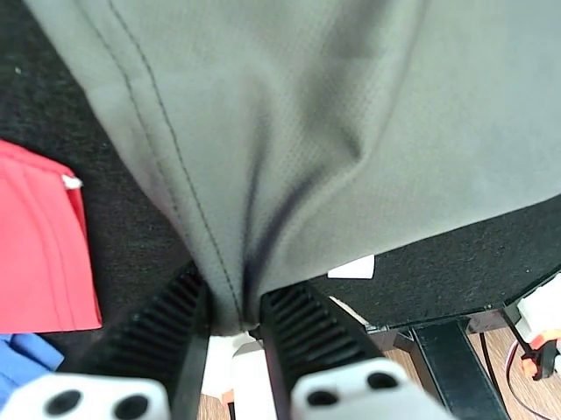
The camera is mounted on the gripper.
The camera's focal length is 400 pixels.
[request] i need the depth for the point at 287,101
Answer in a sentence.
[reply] The point at 287,101 appears at a camera distance of 5.7 in.
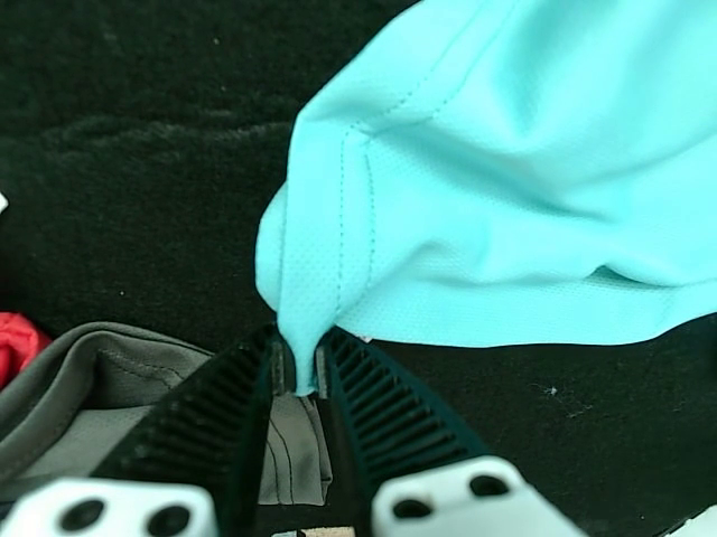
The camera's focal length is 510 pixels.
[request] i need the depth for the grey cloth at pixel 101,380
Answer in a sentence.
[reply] The grey cloth at pixel 101,380 appears at a camera distance of 6.9 in.
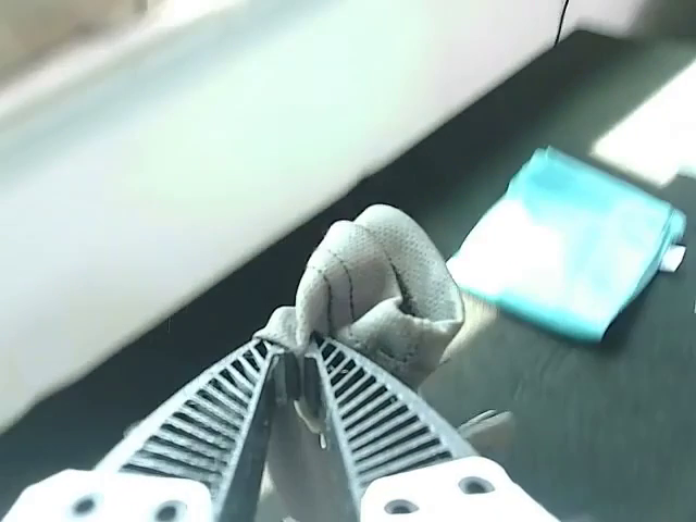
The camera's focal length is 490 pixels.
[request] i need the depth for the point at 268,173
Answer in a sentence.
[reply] The point at 268,173 appears at a camera distance of 21.2 in.
